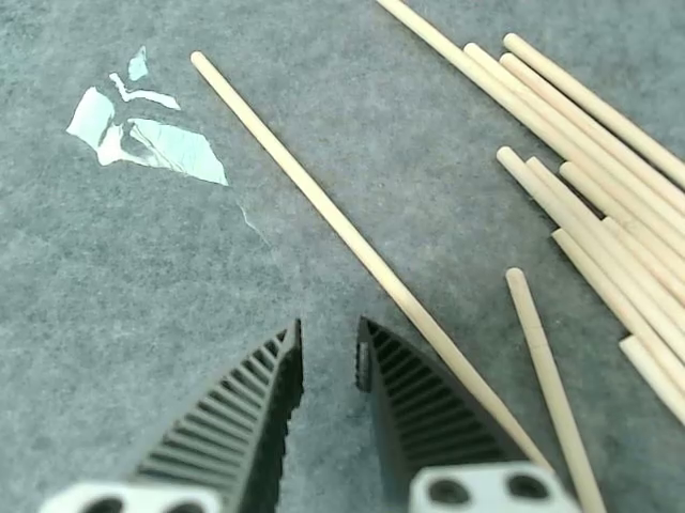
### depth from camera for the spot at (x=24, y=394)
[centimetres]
Roughly 16.1 centimetres.

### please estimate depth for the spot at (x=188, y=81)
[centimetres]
Roughly 19.4 centimetres.

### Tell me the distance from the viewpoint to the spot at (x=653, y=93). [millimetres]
Roughly 180 millimetres.

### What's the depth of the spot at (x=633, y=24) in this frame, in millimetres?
Roughly 190 millimetres.

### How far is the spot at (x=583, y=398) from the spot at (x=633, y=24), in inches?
Roughly 5.8 inches.

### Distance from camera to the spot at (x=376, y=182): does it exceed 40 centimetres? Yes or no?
No.

